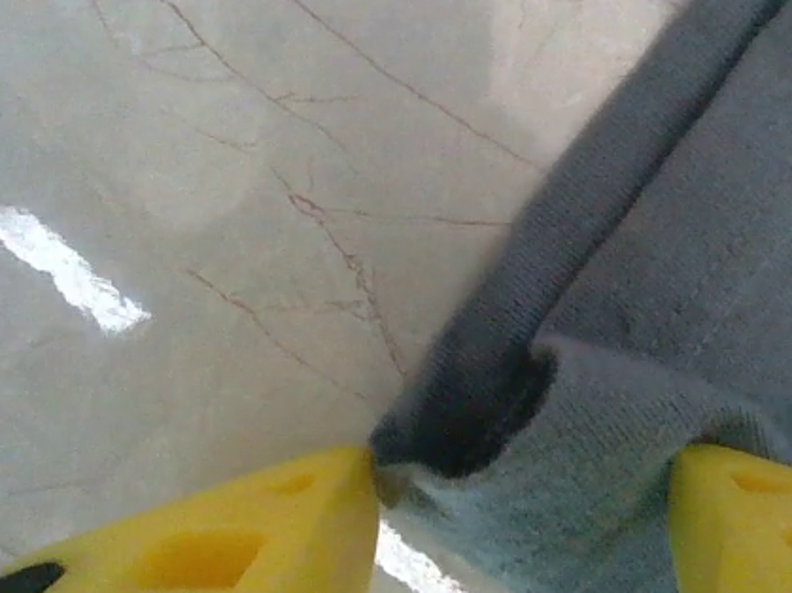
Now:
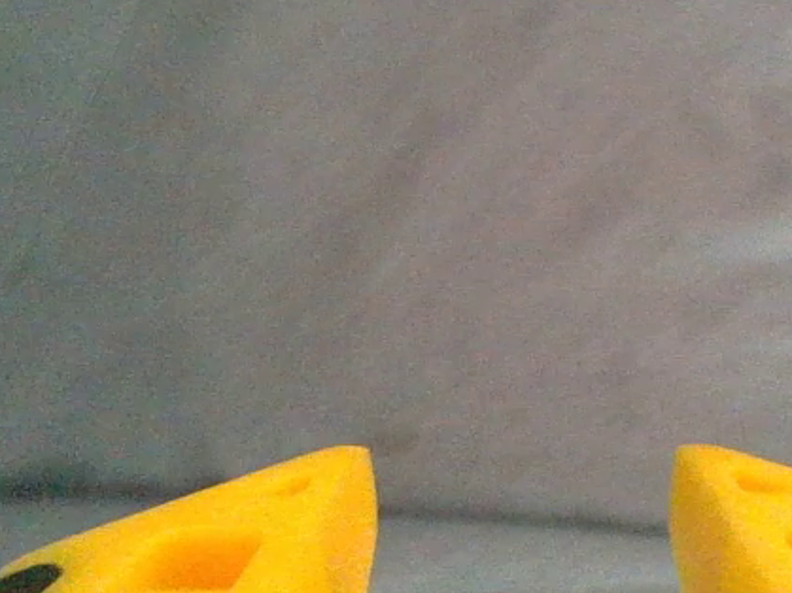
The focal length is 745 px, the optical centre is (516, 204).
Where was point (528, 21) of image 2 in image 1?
out of view
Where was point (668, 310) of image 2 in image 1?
out of view
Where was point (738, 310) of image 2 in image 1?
out of view
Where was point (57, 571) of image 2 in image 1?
on the gripper
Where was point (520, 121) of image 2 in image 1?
out of view
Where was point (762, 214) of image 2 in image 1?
out of view
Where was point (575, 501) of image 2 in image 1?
out of view
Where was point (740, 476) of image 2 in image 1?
on the gripper
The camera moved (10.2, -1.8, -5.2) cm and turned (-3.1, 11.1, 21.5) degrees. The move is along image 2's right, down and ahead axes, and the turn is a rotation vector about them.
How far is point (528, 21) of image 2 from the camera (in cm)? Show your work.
Same point in image 1: out of view, so can't triangulate
Depth ≈ 19.4 cm
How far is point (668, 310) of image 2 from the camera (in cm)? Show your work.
Same point in image 1: out of view, so can't triangulate
Depth ≈ 22.5 cm
